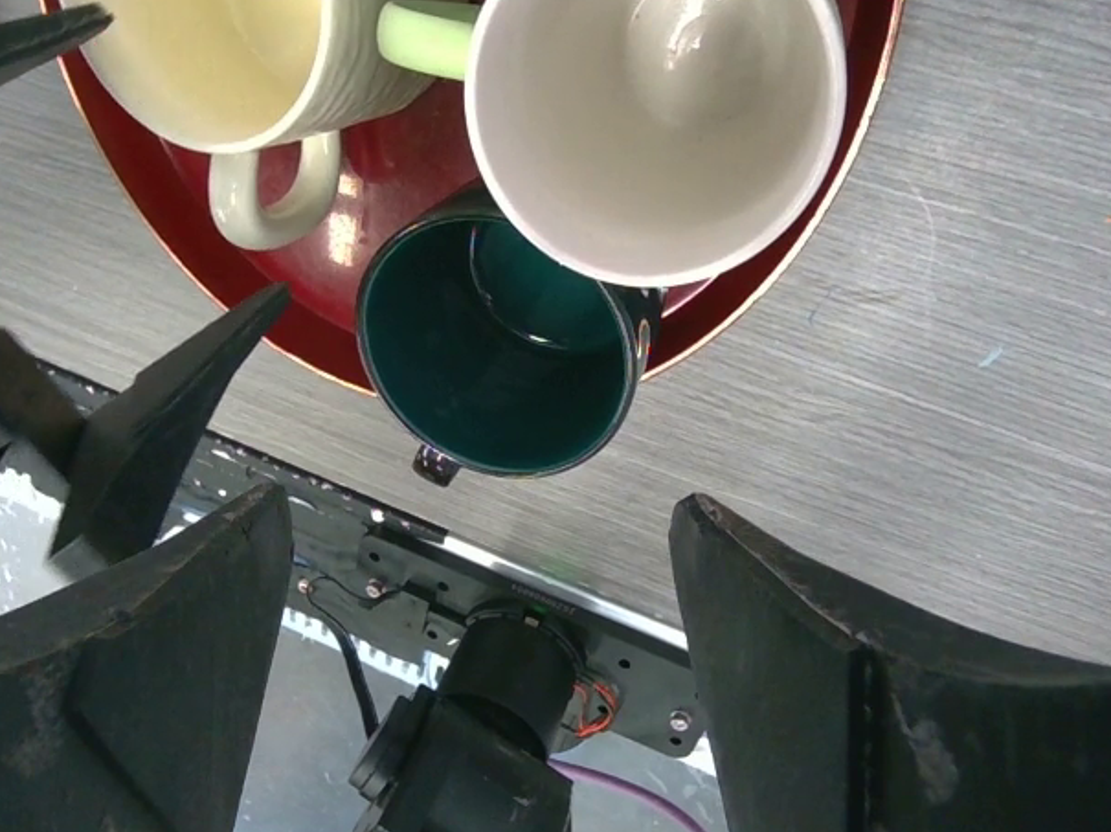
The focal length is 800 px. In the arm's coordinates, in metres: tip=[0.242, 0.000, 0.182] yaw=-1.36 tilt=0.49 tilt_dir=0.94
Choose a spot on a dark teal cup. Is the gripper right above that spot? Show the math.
Dark teal cup: at (502, 342)
Going straight down, the gripper lands at: (643, 235)
Gap right in the image: about -0.048 m
Gap up in the image: about -0.042 m
Image right, in the arm's axes = (cos(yaw), sin(yaw)) = (cos(-1.36), sin(-1.36)) = (0.209, -0.978)
Image up, in the arm's axes = (-sin(yaw), cos(yaw)) = (0.978, 0.209)
Move = gap right * image right + gap up * image up = -0.048 * (0.209, -0.978) + (-0.042) * (0.978, 0.209) = (-0.051, 0.038) m
Target = tip + move = (0.242, 0.000) + (-0.051, 0.038) = (0.191, 0.038) m
Length of the move = sqrt((-0.051)^2 + 0.038^2) = 0.064 m
Lined up (within 0.02 m)? 0.064 >= 0.02, so no
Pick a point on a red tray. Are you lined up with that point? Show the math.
Red tray: at (410, 164)
Going straight down, the gripper lands at: (643, 235)
Gap right in the image: about -0.092 m
Gap up in the image: about 0.020 m
Image right, in the arm's axes = (cos(yaw), sin(yaw)) = (cos(-1.36), sin(-1.36)) = (0.209, -0.978)
Image up, in the arm's axes = (-sin(yaw), cos(yaw)) = (0.978, 0.209)
Move = gap right * image right + gap up * image up = -0.092 * (0.209, -0.978) + 0.020 * (0.978, 0.209) = (0.000, 0.094) m
Target = tip + move = (0.242, 0.000) + (0.000, 0.094) = (0.242, 0.094) m
Length of the move = sqrt(0.000^2 + 0.094^2) = 0.094 m
Lined up (within 0.02 m)? 0.094 >= 0.02, so no
